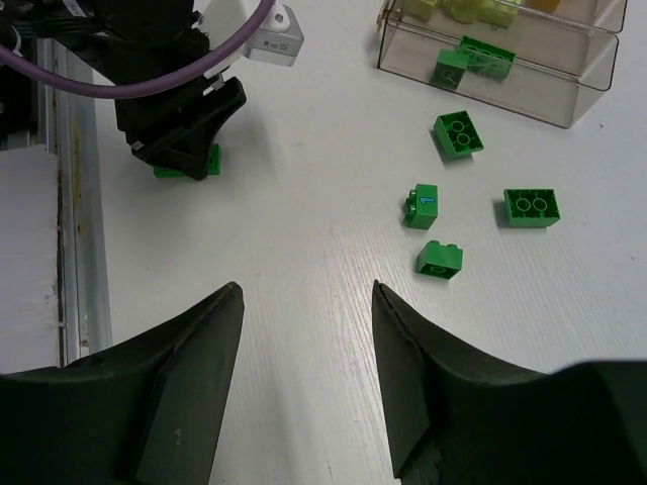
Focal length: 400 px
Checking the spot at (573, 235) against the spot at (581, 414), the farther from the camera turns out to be the spot at (573, 235).
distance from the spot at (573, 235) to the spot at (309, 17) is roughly 38.6cm
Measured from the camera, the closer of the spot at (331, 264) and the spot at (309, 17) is the spot at (331, 264).
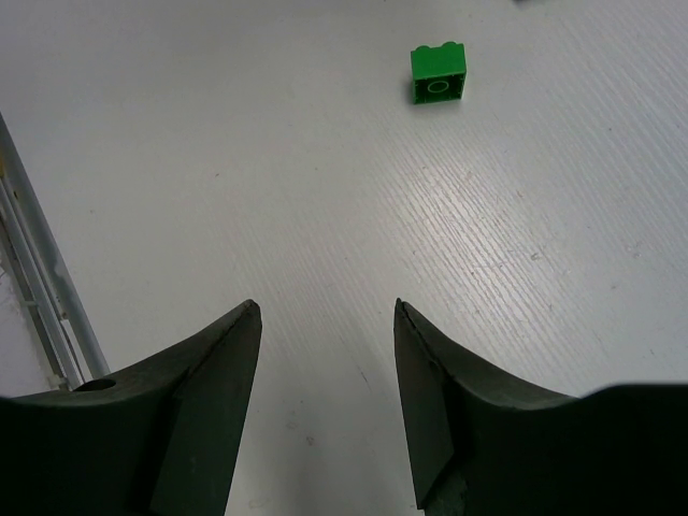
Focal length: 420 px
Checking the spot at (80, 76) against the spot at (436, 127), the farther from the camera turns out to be the spot at (80, 76).
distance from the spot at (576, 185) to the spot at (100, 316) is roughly 33.3cm
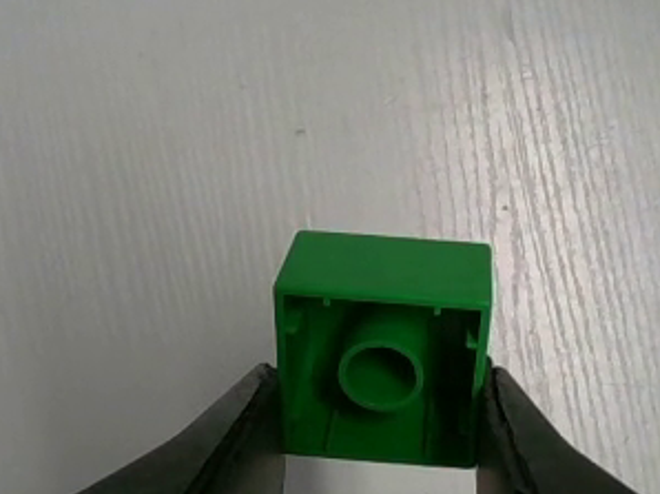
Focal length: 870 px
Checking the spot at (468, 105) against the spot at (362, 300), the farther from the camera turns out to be the spot at (468, 105).
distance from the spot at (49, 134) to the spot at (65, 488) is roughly 11.5cm
